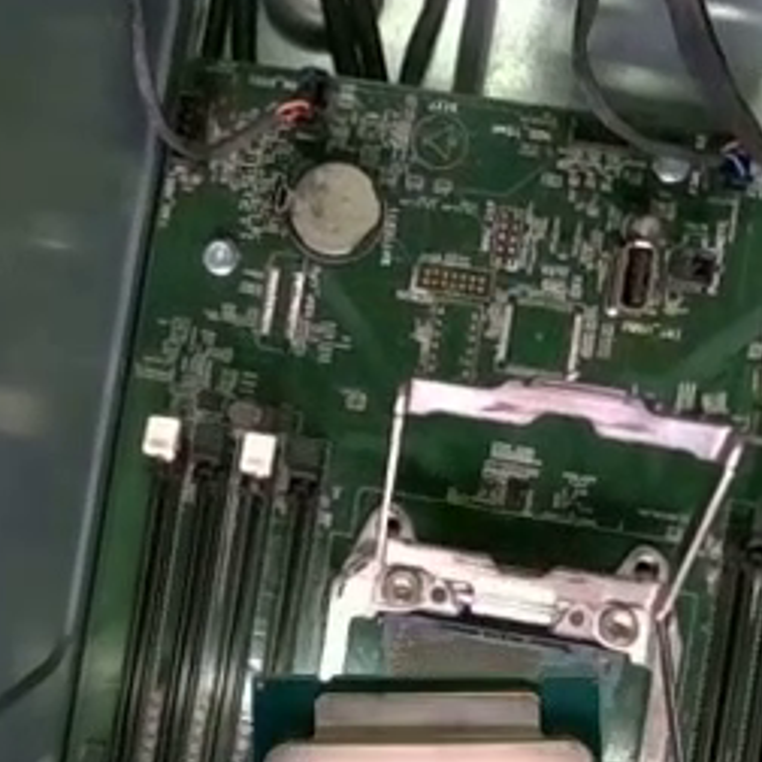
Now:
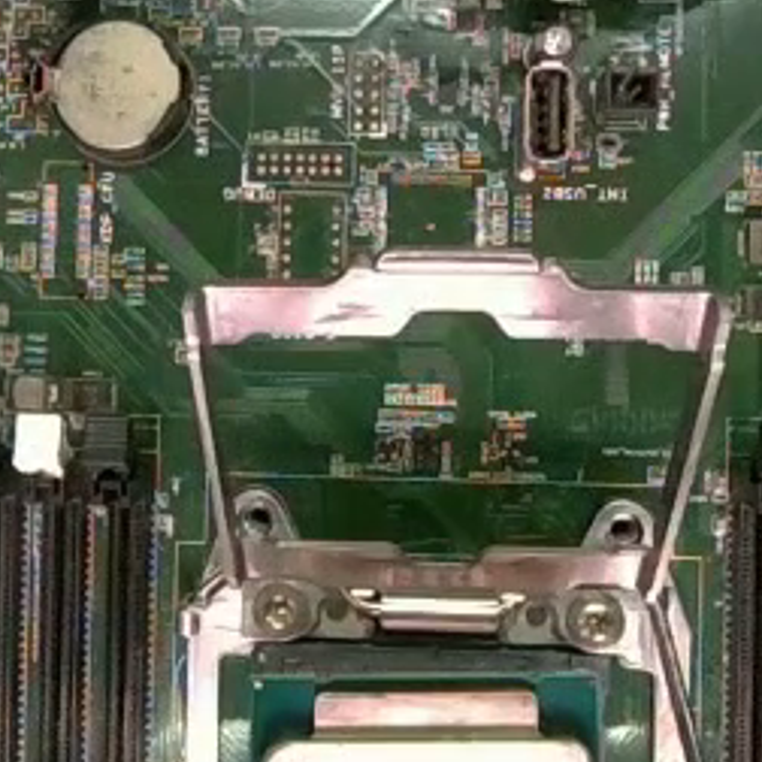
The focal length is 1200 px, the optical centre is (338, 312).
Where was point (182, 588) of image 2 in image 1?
[331, 565]
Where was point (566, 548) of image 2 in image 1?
[605, 575]
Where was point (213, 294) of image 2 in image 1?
[417, 384]
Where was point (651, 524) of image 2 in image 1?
[666, 567]
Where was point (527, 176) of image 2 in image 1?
[612, 313]
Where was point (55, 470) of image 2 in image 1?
[265, 473]
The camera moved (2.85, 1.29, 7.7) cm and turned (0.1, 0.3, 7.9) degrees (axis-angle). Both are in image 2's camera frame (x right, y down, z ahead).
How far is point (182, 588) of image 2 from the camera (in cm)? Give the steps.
In image 1: (331, 565)
Lens distortion: small
Without the rotation = (331, 565) rotated by (-0.1, -0.3, -7.9) degrees = (360, 566)
Disparity in x = 360 - 182 = 178 px
Pixels from centre = 360 - 338 = 22 px
Depth = (focal length × move right - pixels from centre × move ahead) / disparity = (1200 × 2.85 - 22 × 7.7) / 178 = (3420 - 169.4) / 178 = 3250.6 / 178 = 18.3 cm
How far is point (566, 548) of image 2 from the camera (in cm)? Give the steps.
In image 1: (605, 575)
Lens distortion: small
Without the rotation = (605, 575) rotated by (-0.1, -0.3, -7.9) degrees = (632, 538)
Disparity in x = 632 - 566 = 66 px
Pixels from centre = 632 - 338 = 294 px
Depth = (focal length × move right - pixels from centre × move ahead) / disparity = (1200 × 2.85 - 294 × 7.7) / 66 = (3420 - 2263.8) / 66 = 1156.2 / 66 = 17.5 cm
